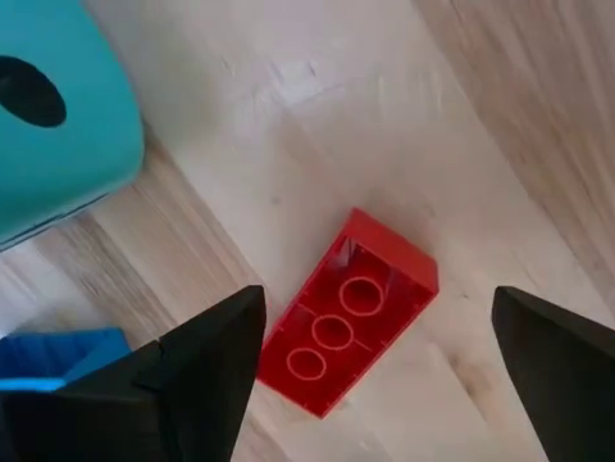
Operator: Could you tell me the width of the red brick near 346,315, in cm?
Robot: 3.1 cm
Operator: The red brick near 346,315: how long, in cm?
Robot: 6.4 cm
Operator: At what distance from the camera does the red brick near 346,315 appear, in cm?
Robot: 12.5 cm
